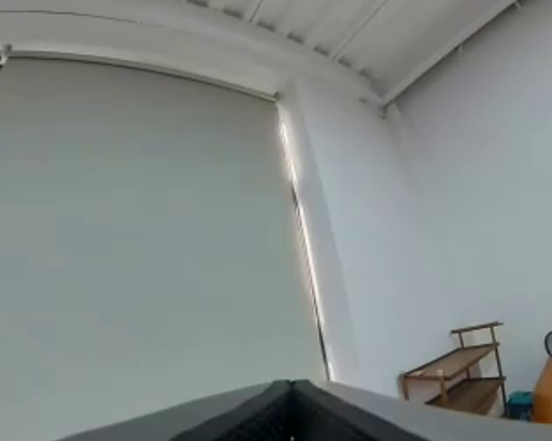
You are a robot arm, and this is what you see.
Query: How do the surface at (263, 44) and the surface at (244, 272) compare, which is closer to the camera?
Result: The surface at (244, 272)
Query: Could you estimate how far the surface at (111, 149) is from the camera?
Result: 114 centimetres
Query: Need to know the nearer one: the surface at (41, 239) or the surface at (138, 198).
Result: The surface at (41, 239)
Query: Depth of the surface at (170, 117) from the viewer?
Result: 138 centimetres
